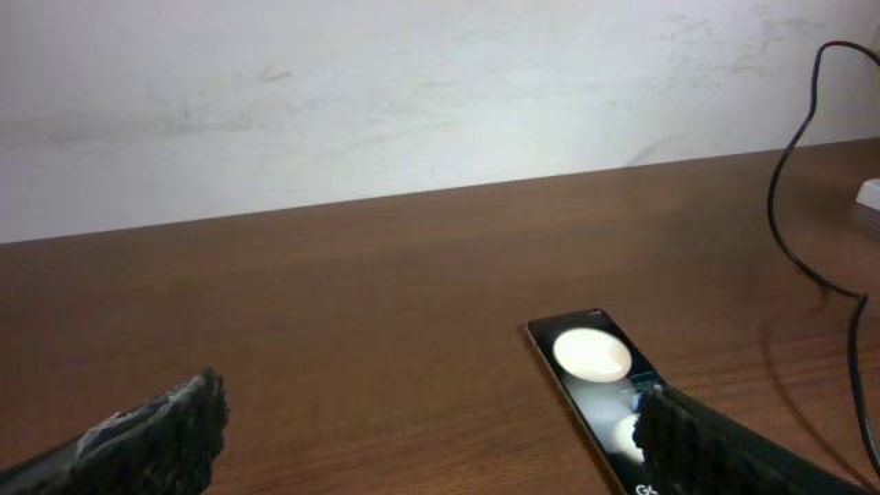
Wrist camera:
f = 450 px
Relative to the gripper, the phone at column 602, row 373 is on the right.
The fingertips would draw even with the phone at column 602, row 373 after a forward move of 176 mm.
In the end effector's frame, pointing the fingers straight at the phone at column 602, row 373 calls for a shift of 116 mm right and 148 mm down.
